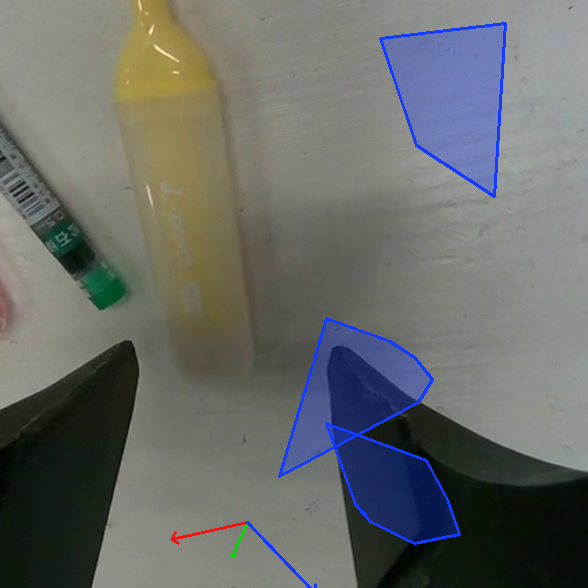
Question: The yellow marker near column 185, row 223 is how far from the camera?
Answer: Looks like 0.134 m.

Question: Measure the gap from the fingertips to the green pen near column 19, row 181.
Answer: The gap is 0.071 m.

